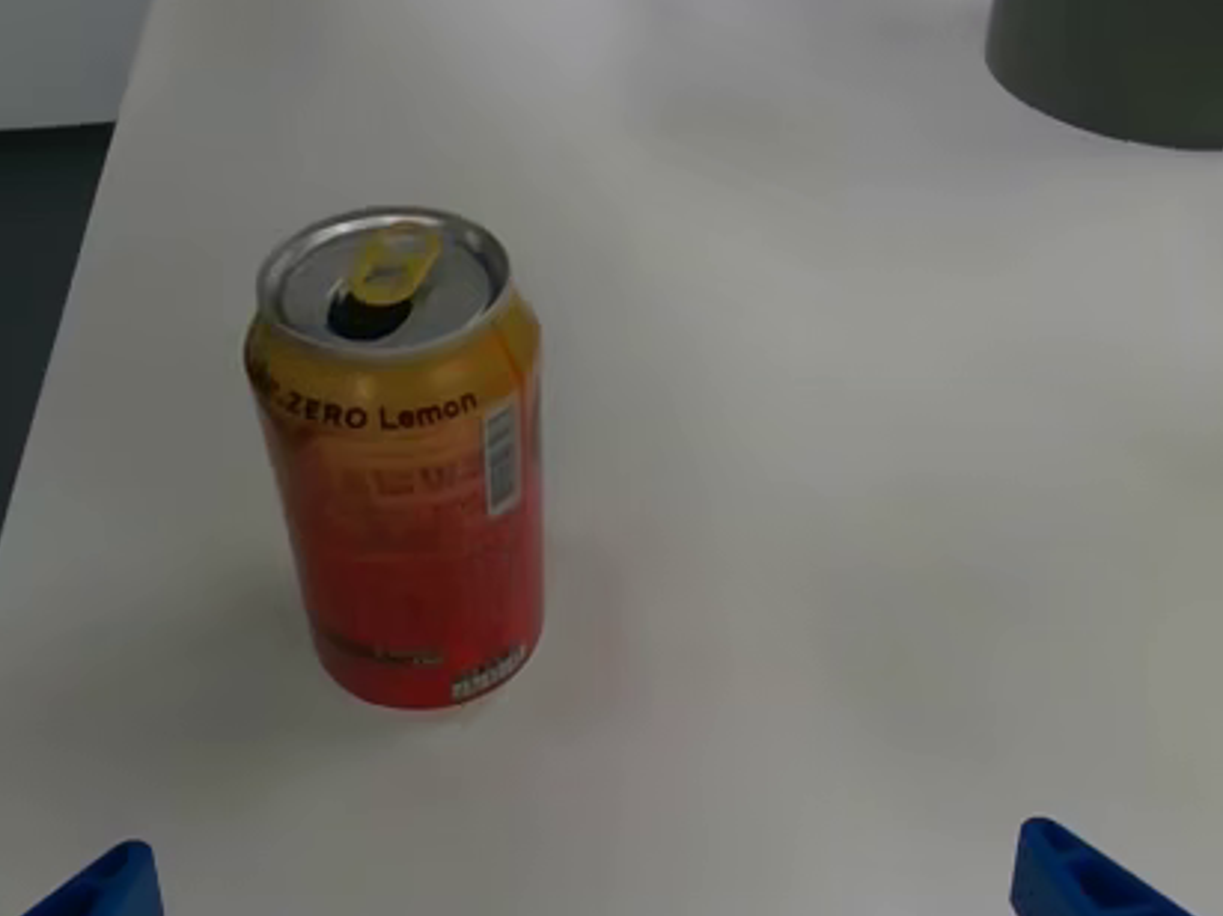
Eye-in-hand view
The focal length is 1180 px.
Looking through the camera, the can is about 23.9cm away.
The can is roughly 6.0cm across.
